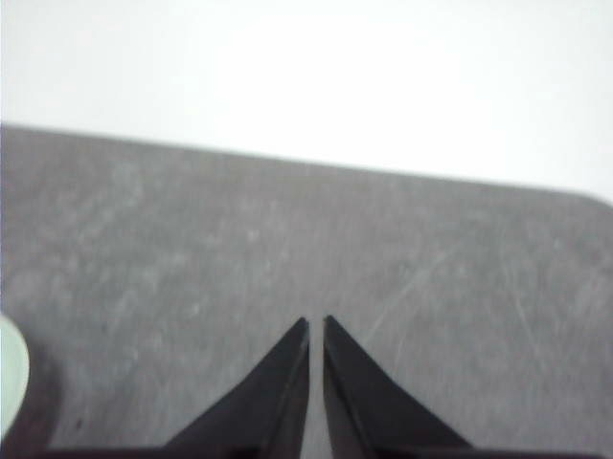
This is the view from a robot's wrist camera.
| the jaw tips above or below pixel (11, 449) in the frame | above |
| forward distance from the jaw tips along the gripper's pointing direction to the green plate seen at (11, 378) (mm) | 103 |
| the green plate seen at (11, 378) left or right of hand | left |
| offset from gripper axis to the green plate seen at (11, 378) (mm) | 181 left, then 104 down |
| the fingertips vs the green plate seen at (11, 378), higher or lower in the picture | higher |
